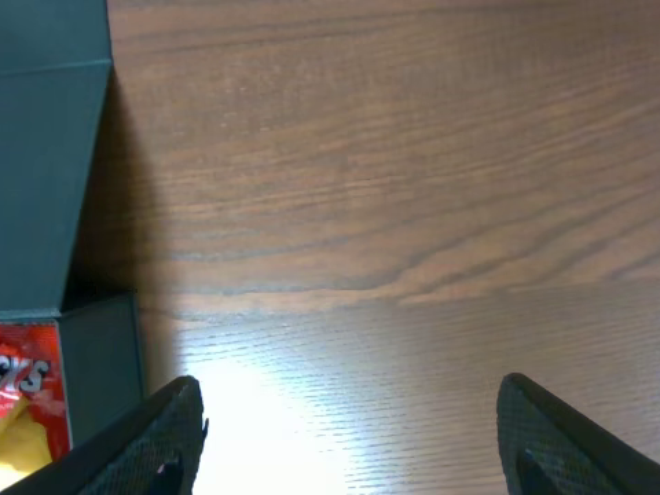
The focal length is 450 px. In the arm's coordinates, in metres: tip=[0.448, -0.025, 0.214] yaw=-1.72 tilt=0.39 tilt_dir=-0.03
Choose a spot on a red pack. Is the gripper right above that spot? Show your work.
Red pack: at (4, 356)
Spot straight below the gripper: (360, 282)
Error right in the image ~ -0.222 m
Error up in the image ~ -0.043 m
Image right, in the arm's axes = (cos(yaw), sin(yaw)) = (cos(-1.72), sin(-1.72)) = (-0.149, -0.989)
Image up, in the arm's axes = (-sin(yaw), cos(yaw)) = (0.989, -0.149)
Move = error right * image right + error up * image up = -0.222 * (-0.149, -0.989) + (-0.043) * (0.989, -0.149) = (-0.009, 0.226) m
Goal = tip + move = (0.448, -0.025) + (-0.009, 0.226) = (0.439, 0.201) m
Length of the move = sqrt((-0.009)**2 + 0.226**2) = 0.226 m
Lined up (within 0.02 m)? 0.226 >= 0.02, so no
